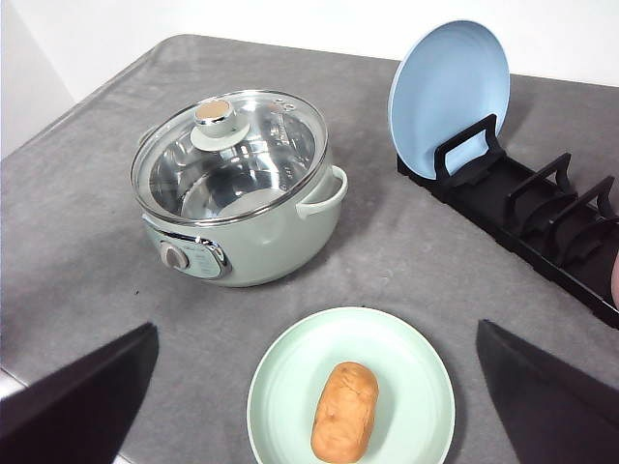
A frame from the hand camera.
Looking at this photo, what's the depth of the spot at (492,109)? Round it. That's 62 centimetres.
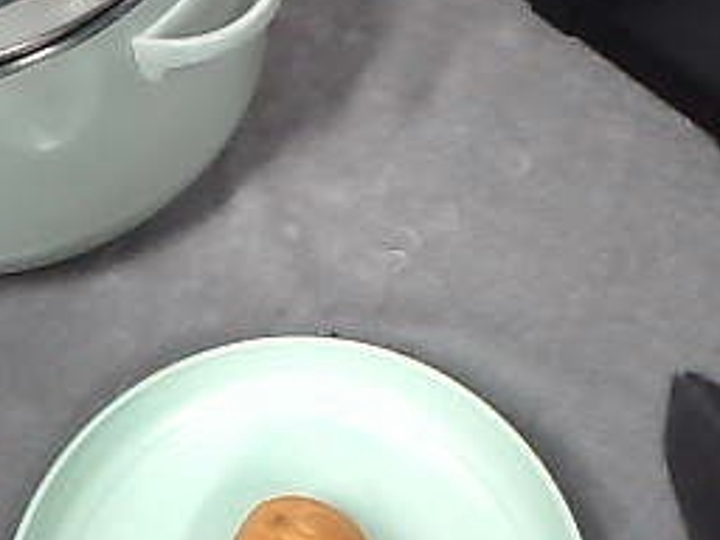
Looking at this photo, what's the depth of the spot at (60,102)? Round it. That's 46 centimetres.
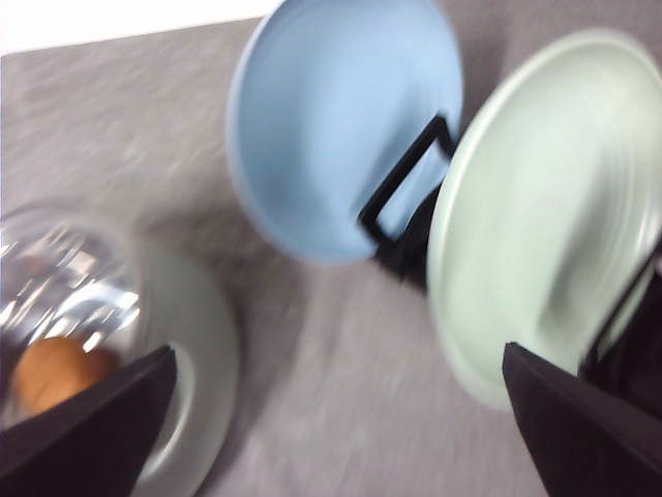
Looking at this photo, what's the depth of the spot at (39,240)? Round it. That's 35 centimetres.
